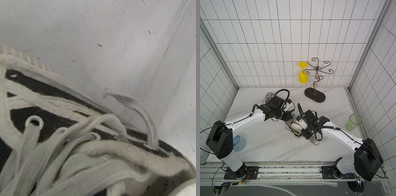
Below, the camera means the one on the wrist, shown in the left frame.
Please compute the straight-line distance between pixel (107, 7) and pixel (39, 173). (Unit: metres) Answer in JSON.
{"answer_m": 0.174}

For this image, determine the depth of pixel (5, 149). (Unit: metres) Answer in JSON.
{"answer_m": 0.126}

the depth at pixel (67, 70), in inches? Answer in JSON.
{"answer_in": 8.6}

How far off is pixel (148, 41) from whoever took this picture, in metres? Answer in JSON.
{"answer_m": 0.254}

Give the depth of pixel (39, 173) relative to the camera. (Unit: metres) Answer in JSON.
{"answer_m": 0.107}

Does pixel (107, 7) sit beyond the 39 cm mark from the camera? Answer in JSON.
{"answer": false}

